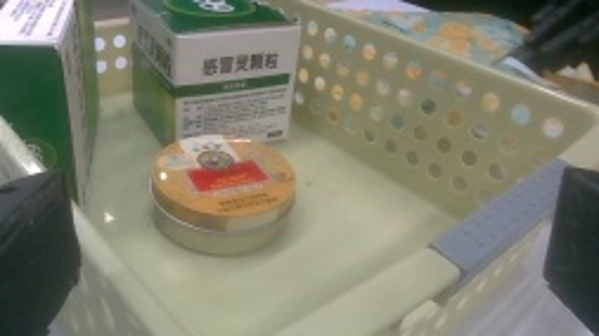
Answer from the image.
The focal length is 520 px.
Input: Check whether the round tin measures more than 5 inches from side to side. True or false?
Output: False
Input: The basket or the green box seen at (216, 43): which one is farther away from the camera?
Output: The green box
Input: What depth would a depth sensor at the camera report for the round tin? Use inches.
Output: Around 9.7 inches
